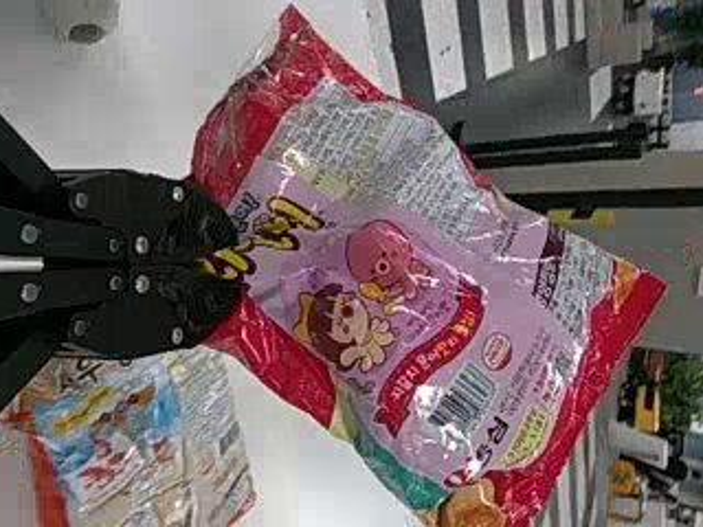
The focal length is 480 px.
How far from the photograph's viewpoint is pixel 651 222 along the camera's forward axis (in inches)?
71.69

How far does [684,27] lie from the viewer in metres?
10.24

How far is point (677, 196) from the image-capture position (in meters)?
1.08

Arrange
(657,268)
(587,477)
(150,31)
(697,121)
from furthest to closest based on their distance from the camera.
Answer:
1. (697,121)
2. (587,477)
3. (657,268)
4. (150,31)

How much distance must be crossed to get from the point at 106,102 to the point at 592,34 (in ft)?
19.60

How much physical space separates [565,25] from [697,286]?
3.53 m

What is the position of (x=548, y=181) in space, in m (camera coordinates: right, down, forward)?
(0.938, -0.393, 2.209)

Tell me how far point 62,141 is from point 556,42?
4379mm

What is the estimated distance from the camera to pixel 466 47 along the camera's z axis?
8.291 feet

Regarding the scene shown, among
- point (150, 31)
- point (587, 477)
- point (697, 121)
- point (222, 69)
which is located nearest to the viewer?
point (150, 31)

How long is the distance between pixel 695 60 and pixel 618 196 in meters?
12.54

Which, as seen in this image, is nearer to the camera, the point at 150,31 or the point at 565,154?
the point at 150,31

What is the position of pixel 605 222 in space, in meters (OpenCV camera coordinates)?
(1.060, -0.170, 1.915)

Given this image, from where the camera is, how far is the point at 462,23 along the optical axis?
2457 mm

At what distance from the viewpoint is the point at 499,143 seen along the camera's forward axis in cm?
243.7

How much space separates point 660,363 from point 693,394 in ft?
2.86

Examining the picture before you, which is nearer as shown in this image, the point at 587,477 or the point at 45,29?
the point at 45,29

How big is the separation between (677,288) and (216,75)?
6.192ft

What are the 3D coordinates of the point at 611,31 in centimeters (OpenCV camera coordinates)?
(306.9, -273.9, 536.9)

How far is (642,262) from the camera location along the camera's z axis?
188.6 centimetres

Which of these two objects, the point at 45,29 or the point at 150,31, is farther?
the point at 150,31

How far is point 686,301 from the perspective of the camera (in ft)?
6.07

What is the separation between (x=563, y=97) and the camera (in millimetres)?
4404
